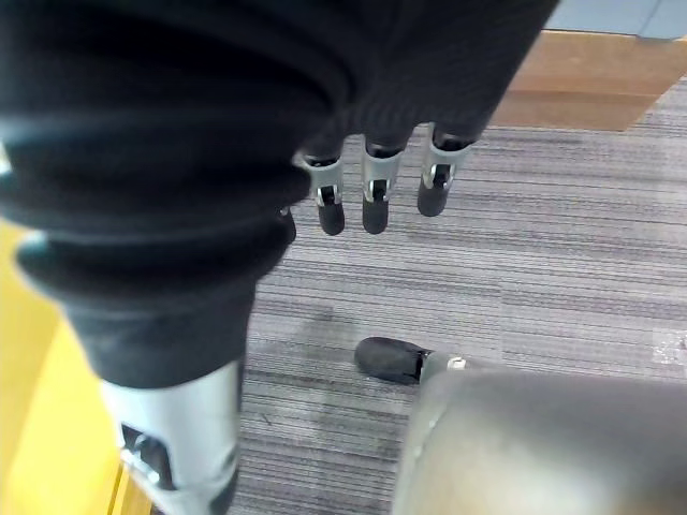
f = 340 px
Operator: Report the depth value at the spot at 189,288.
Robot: It's about 2.3 inches away.
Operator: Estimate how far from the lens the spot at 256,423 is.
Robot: Roughly 20.4 inches from the viewpoint.
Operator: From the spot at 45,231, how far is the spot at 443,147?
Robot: About 5.4 inches, straight-line.
